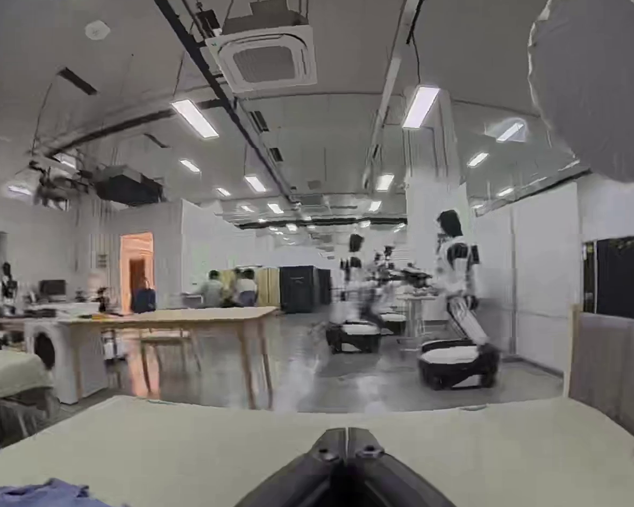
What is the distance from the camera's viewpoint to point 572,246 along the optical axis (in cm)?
202.1

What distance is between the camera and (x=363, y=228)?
8.135 metres

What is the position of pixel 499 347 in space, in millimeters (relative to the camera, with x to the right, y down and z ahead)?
(2140, 1049, 3014)

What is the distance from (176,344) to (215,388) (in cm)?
65.5

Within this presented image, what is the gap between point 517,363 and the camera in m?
2.595

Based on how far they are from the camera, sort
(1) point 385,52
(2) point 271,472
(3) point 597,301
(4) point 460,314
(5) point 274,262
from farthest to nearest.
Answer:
(5) point 274,262, (1) point 385,52, (3) point 597,301, (4) point 460,314, (2) point 271,472

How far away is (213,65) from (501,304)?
15.506 feet

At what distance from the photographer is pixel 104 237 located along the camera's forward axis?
22.075 feet

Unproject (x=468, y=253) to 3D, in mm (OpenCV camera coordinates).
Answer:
(1198, -29, 2240)

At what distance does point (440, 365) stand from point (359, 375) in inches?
36.30

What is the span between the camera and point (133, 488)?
502 millimetres

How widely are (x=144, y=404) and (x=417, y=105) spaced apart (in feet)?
14.844

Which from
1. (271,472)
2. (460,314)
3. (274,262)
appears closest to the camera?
(271,472)

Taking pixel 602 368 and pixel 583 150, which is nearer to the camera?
pixel 602 368

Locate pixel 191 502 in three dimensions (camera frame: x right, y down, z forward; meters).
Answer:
(-0.300, 0.530, 0.483)

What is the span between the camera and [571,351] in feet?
2.825

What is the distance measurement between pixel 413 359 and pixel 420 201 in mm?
3580

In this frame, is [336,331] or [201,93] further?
[201,93]

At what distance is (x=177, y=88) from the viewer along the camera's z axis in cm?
453.9

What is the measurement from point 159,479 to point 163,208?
7.399 meters

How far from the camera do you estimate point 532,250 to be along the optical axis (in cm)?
258.6

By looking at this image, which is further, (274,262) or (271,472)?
(274,262)

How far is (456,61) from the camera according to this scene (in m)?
4.503
